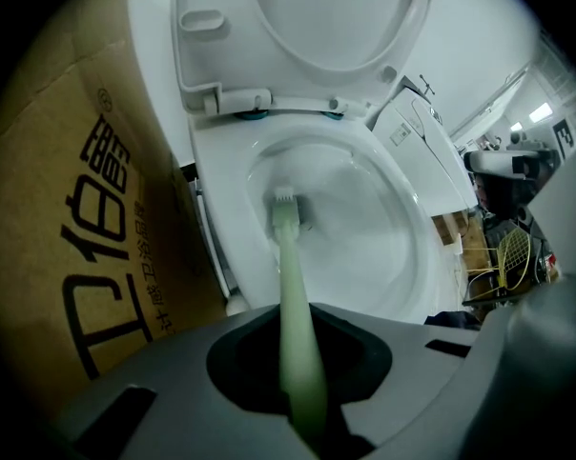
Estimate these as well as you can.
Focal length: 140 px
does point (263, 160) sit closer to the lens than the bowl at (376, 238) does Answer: Yes.
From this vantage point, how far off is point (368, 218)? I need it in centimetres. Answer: 30.4
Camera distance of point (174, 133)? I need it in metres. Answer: 0.316
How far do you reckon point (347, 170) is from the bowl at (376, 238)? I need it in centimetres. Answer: 16.8
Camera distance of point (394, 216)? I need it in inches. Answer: 10.4
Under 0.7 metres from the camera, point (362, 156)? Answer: Yes.
